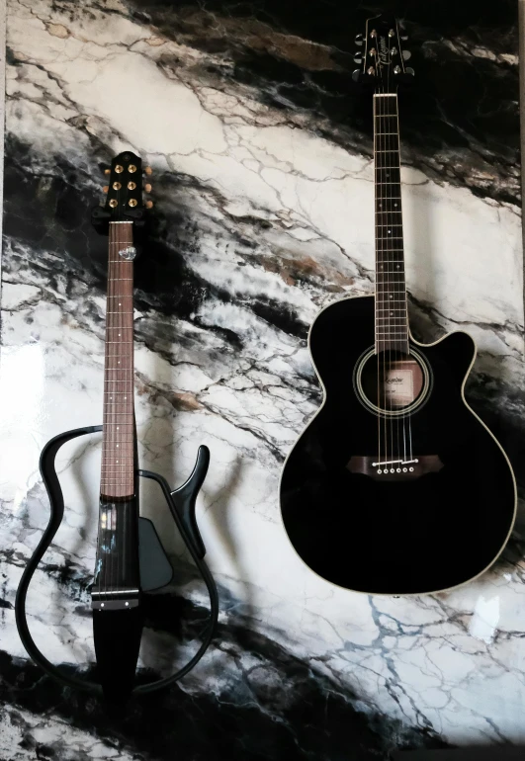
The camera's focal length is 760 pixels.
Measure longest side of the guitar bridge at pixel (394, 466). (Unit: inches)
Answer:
About 6.5in, I think.
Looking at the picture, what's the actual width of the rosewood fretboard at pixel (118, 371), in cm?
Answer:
Around 4.8cm across.
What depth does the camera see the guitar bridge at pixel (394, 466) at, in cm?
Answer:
Somewhere near 131.5cm.
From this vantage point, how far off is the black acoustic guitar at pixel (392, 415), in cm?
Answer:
Maybe 132.5cm.
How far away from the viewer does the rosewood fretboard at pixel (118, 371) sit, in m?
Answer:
Approximately 1.321m.
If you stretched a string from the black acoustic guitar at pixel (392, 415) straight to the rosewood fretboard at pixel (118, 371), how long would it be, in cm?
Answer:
They're about 48.6cm apart.
